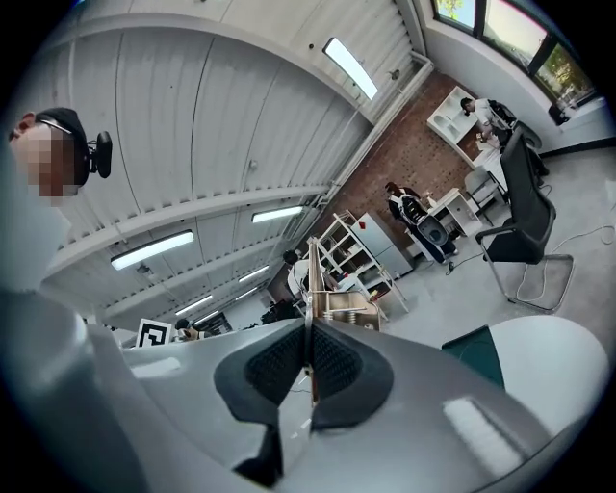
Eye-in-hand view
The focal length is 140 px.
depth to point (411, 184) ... 2.395 metres
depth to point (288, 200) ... 3.168 metres
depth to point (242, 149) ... 1.504 metres
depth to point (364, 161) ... 2.828 metres
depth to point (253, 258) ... 4.333 metres
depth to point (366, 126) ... 2.420 metres
